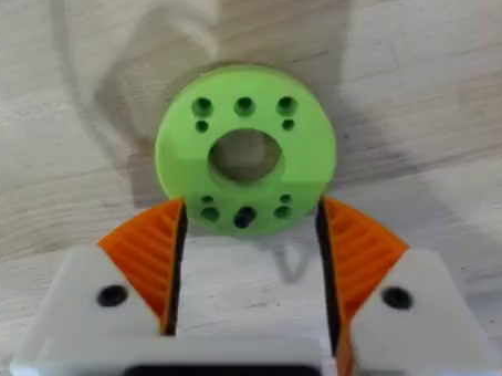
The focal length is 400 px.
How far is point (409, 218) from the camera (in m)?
0.238
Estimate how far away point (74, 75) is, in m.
0.195
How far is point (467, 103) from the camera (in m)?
0.205
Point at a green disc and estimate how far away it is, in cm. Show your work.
Position in the image: (243, 97)
Edge pixels: (155, 150), (335, 150)
Size in the image = 335 - 155 = 180 px
Actual size ≈ 8.7 cm
Depth = focal length × actual size / size in the image = 400 × 8.7 / 180 = 19.3 cm
